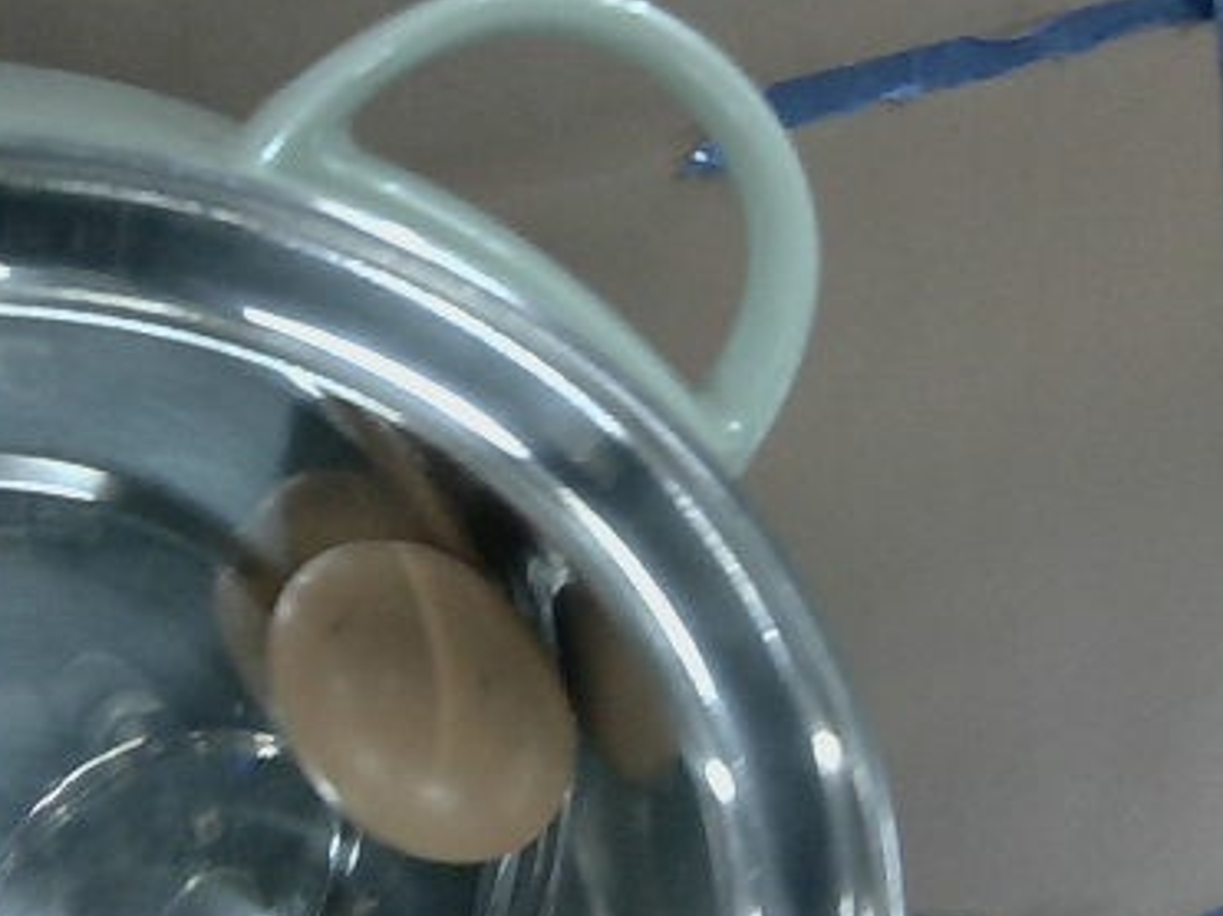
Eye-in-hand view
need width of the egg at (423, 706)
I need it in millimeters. About 44 millimeters
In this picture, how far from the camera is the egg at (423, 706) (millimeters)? About 244 millimeters
